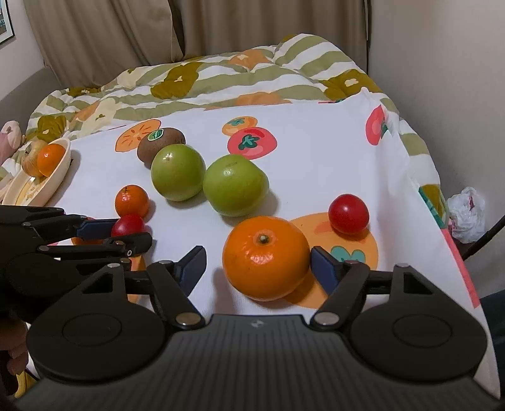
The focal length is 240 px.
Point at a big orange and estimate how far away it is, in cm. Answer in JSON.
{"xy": [265, 258], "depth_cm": 13.3}
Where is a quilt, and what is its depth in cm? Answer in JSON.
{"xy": [189, 79], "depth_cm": 83.7}
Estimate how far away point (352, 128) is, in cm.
27.3
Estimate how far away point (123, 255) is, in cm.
14.7
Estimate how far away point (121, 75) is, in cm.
114.7
